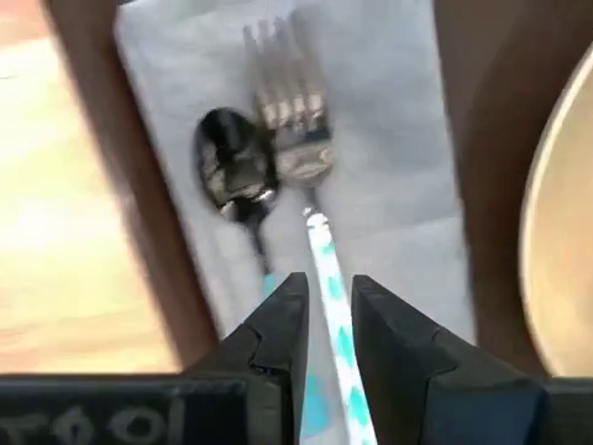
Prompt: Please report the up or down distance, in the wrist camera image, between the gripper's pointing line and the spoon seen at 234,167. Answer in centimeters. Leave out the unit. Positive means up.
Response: +2.2

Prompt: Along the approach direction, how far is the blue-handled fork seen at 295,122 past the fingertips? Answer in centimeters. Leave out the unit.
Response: 7.2

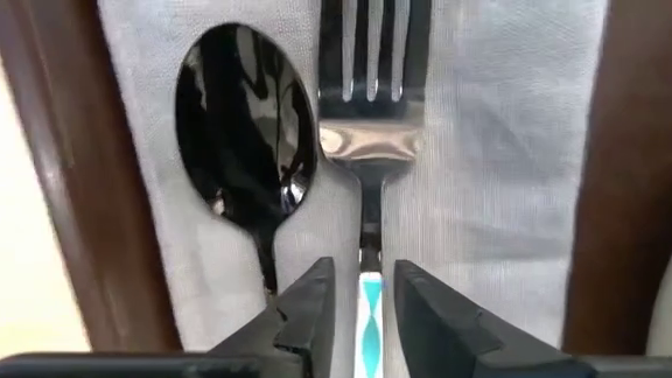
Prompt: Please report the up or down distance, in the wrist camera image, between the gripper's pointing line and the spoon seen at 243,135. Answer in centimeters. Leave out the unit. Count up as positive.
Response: +4.1

